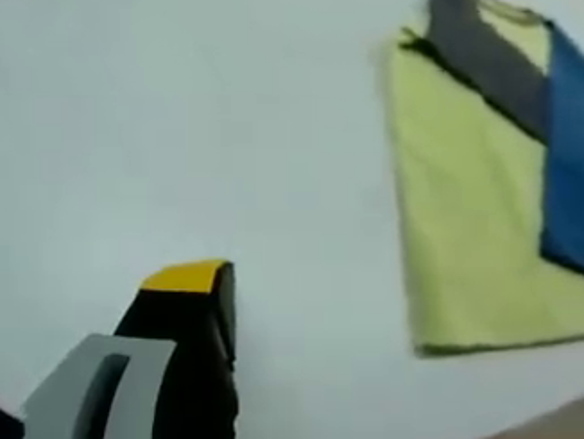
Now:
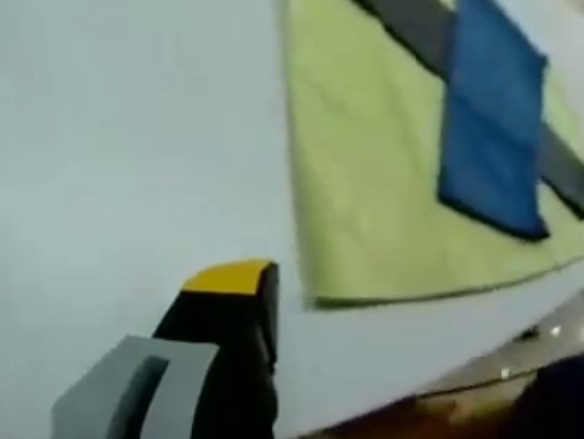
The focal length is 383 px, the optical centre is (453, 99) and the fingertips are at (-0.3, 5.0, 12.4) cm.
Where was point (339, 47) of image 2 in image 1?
[439, 122]
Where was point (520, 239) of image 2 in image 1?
out of view
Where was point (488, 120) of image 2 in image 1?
out of view
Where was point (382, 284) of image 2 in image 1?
[485, 332]
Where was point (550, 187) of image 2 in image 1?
out of view
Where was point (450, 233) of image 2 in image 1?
[552, 286]
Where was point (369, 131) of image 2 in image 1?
[474, 197]
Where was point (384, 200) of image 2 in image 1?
[488, 258]
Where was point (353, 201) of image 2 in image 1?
[458, 260]
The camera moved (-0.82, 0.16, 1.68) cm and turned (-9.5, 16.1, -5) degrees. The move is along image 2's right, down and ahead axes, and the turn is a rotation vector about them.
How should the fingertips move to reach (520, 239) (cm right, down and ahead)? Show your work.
Same point in image 1: out of view, so can't triangulate
Depth by eye ≈ 23.0 cm
Right of the camera ≈ 4.3 cm
Down from the camera ≈ 8.9 cm
Offset = (right, down, depth) − fingertips = (4.3, 8.9, 23.0) − (-0.3, 5.0, 12.4) = (4.6, 3.9, 10.6) cm
Between the fingers? no
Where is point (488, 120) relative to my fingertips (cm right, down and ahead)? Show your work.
Same point in image 1: out of view, so can't triangulate
Depth by eye ≈ 29.3 cm
Right of the camera = (x − centre x) × depth / focal length = (488 − 453) × 29.3 / 383 = 2.7 cm
Down from the camera = (y − centre y) × depth / focal length = (120 − 99) × 29.3 / 383 = 1.6 cm
Offset = (right, down, depth) − fingertips = (2.7, 1.6, 29.3) − (-0.3, 5.0, 12.4) = (3.0, -3.4, 16.9) cm
Between the fingers? no
